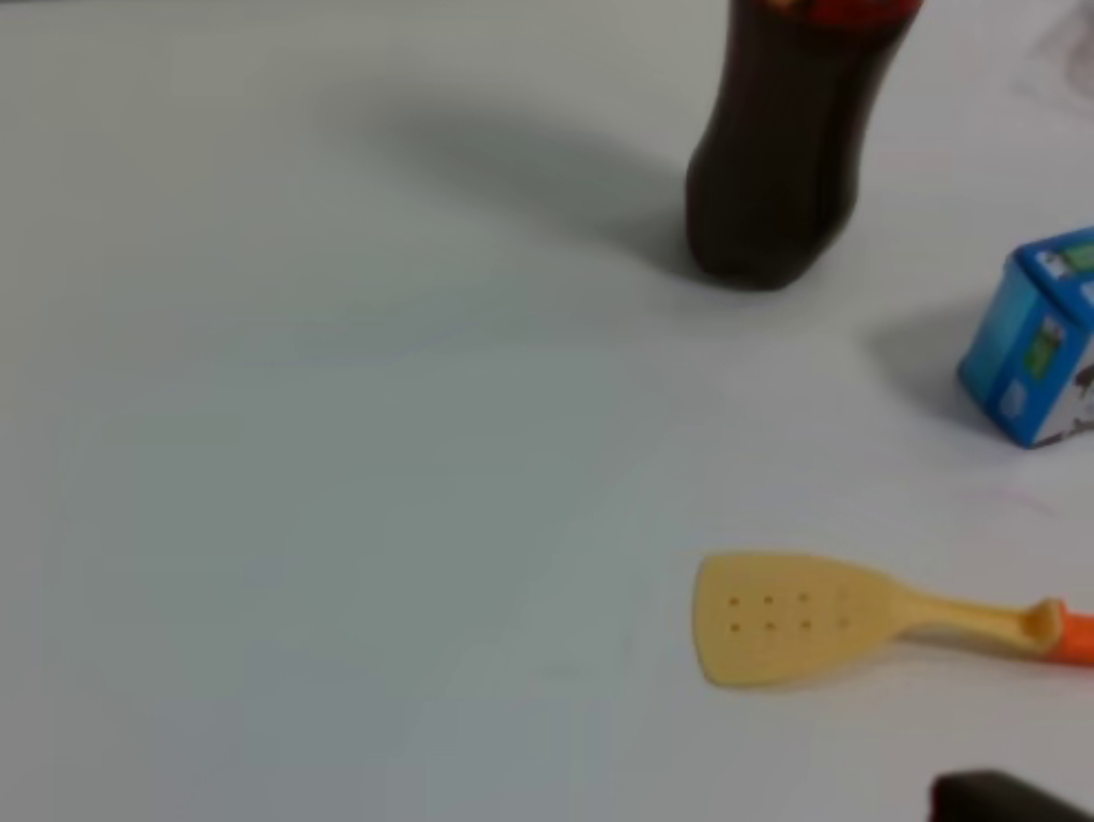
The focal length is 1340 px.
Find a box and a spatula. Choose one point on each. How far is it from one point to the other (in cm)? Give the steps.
Box: at (1033, 342), depth: about 46.3 cm
Spatula: at (807, 621), depth: about 43.3 cm
Offset across the image: about 12.6 cm
Depth offset = 46.3 - 43.3 = 3.0 cm
Total distance = sqrt(offset across the image^2 + depth offset^2) = sqrt(12.6^2 + 3.0^2) = 13.0 cm
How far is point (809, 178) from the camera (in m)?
0.490
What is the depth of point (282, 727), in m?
0.413
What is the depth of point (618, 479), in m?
0.474
